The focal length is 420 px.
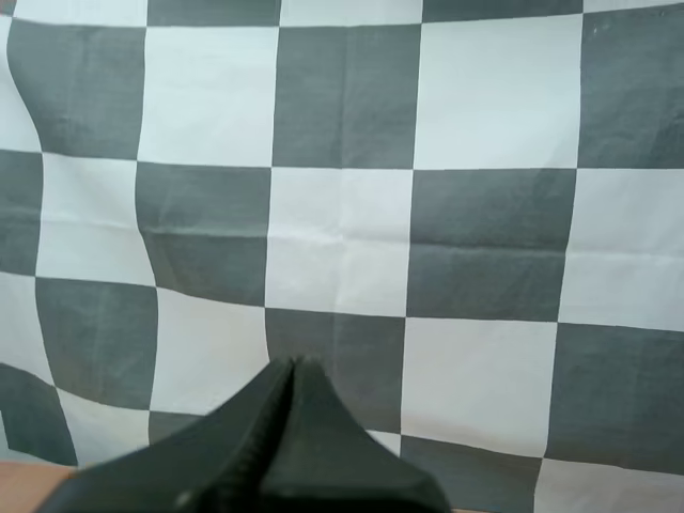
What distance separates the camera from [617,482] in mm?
448

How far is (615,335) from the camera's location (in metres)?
0.421

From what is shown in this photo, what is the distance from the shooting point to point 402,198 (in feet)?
1.434

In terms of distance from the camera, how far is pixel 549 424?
0.443 m

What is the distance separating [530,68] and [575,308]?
0.813ft

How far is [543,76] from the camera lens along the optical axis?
411mm

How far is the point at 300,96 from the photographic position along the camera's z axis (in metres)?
0.451

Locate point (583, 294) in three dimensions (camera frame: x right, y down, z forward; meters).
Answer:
(0.244, 0.034, 0.420)

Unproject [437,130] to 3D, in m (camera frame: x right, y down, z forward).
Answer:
(0.097, -0.135, 0.430)

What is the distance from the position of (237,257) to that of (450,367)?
264 mm

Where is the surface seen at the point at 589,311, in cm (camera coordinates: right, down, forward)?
(25.1, 5.2, 42.2)

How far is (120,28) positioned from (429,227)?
419 millimetres

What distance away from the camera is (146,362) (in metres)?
0.522

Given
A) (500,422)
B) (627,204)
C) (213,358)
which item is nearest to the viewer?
(627,204)

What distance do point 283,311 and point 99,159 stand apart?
28.1cm

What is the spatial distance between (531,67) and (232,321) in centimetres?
42.1

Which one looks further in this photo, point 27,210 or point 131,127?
point 27,210

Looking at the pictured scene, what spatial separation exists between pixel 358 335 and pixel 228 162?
0.240 metres

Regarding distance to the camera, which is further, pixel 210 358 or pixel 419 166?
pixel 210 358

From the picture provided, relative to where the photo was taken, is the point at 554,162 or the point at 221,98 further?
the point at 221,98

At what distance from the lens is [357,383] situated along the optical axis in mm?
472

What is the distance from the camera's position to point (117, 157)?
0.478 m

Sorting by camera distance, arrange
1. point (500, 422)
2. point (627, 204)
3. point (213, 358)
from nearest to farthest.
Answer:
1. point (627, 204)
2. point (500, 422)
3. point (213, 358)
